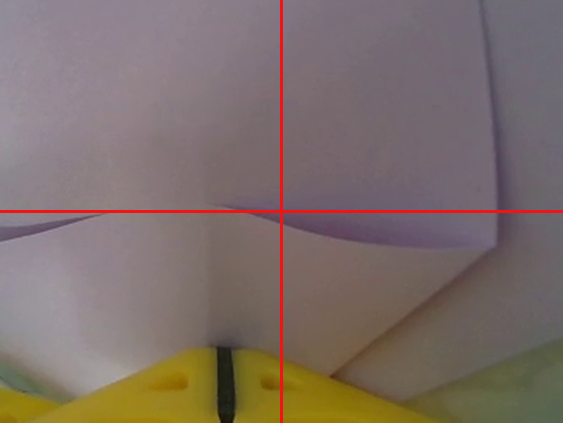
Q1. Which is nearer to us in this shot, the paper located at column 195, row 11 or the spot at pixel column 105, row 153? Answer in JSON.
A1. {"answer": "paper located at column 195, row 11"}

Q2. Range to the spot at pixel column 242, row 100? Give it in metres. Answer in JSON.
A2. {"answer_m": 0.067}

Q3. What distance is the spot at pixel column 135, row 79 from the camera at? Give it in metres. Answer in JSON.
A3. {"answer_m": 0.073}

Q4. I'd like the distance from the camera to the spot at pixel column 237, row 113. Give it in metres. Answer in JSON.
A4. {"answer_m": 0.068}

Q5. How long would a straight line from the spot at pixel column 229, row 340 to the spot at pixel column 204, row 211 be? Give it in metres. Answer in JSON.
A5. {"answer_m": 0.022}

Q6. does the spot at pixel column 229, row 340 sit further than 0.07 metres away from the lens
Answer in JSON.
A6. {"answer": true}

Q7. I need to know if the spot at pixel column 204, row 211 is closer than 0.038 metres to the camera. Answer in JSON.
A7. {"answer": false}

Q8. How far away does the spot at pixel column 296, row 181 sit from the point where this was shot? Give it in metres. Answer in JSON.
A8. {"answer_m": 0.069}

